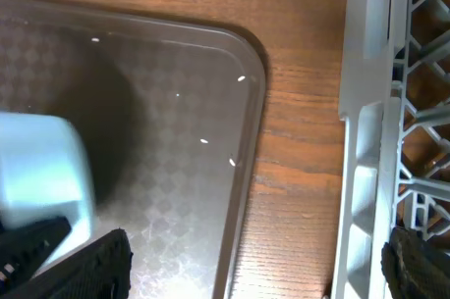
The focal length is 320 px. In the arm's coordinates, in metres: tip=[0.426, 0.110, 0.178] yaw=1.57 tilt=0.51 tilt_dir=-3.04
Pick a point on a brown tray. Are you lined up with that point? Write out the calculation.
Brown tray: pixel (151, 81)
Where the gripper would land: (265, 195)
Offset right in the picture ~ -0.102 m
Offset up in the picture ~ 0.101 m
Picture right, in the arm's axes = (cos(yaw), sin(yaw)) = (cos(1.57), sin(1.57)) = (0.001, 1.000)
Picture up, in the arm's axes = (-sin(yaw), cos(yaw)) = (-1.000, 0.001)
Move = offset right * picture right + offset up * picture up = -0.102 * (0.001, 1.000) + 0.101 * (-1.000, 0.001) = (-0.101, -0.102) m
Goal = tip + move = (0.426, 0.110) + (-0.101, -0.102) = (0.325, 0.008) m
Distance to move = sqrt((-0.101)**2 + (-0.102)**2) = 0.144 m
Lined up (within 0.02 m)? 0.144 >= 0.02, so no
